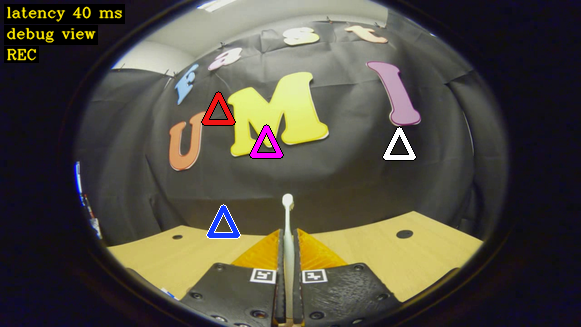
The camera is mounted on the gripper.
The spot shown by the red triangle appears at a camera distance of 534 mm.
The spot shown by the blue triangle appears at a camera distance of 499 mm.
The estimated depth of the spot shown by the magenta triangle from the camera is 475 mm.
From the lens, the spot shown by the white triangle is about 367 mm away.
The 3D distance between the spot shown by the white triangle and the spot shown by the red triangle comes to 720 mm.
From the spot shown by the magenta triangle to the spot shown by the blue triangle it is 390 mm.
